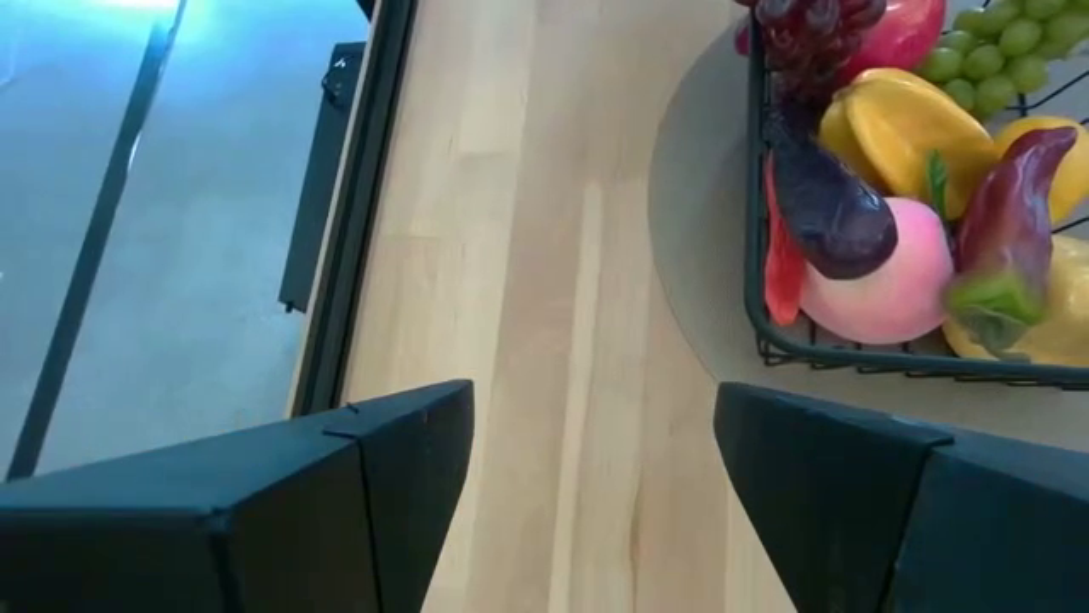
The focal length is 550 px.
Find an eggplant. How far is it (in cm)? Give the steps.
Position in the image: (838, 213)
Edges: (784, 222), (848, 168)
Span in the image = sqrt((848 - 784)^2 + (222 - 168)^2) = 84 px
True span: about 3.7 cm
Distance = focal length * true span / span in the image = 550 * 3.7 / 84 = 24.2 cm
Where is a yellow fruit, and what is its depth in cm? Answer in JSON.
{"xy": [909, 121], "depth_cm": 28.2}
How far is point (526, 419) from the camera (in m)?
0.337
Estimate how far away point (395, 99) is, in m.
0.425
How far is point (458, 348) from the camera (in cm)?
35.7
